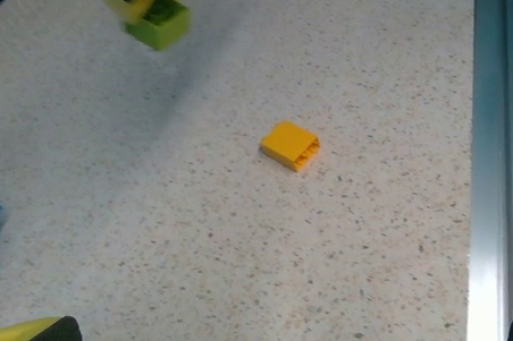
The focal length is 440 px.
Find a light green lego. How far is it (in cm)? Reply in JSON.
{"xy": [166, 23], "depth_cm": 28.0}
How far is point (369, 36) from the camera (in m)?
0.446
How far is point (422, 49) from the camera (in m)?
0.417
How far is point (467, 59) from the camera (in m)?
0.397
